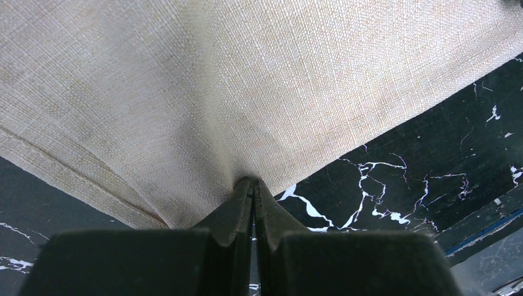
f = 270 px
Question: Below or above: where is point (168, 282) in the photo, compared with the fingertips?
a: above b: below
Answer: b

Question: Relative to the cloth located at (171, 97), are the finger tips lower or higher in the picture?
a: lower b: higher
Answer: a

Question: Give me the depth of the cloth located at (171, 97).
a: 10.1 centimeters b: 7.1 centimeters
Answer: a

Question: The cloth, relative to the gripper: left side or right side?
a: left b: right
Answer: a

